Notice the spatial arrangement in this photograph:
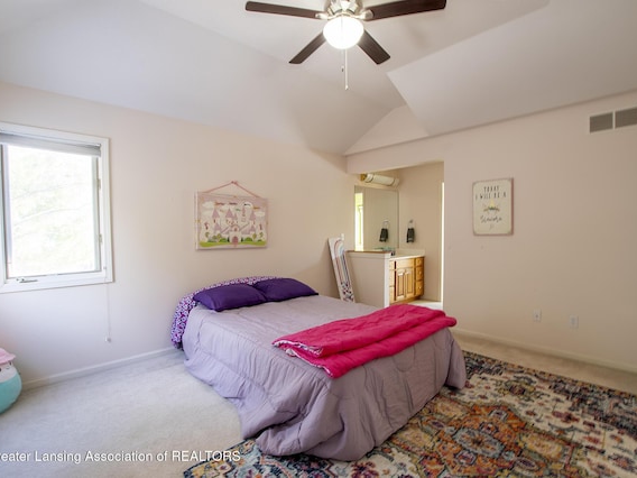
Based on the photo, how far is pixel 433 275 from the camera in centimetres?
592

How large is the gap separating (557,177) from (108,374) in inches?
184

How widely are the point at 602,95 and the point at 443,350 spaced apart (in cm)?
273

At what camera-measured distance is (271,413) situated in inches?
74.9

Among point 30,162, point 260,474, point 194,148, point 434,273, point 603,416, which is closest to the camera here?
point 260,474

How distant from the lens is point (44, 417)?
85.9 inches

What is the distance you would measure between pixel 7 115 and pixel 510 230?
188 inches

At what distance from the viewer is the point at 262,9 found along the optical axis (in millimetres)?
1945

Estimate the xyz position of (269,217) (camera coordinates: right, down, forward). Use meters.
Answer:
(-0.64, -0.29, 4.21)

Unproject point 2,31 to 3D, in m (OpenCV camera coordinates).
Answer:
(-2.19, -1.44, 2.19)

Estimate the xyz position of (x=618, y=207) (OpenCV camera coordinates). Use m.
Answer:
(2.70, -0.29, 3.01)

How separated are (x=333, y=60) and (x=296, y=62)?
2.77 ft

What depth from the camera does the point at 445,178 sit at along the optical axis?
160 inches

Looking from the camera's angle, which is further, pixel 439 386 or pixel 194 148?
pixel 194 148

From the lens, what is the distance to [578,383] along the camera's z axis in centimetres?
271

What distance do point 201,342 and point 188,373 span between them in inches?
14.0

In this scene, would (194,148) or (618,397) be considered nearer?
(618,397)

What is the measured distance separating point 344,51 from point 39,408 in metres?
3.79

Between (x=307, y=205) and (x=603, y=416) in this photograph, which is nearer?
(x=603, y=416)

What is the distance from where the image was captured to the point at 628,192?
2.96 metres

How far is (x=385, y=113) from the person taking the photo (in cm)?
451

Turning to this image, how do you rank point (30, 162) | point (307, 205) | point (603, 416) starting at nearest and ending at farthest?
point (603, 416), point (30, 162), point (307, 205)

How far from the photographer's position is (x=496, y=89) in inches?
127
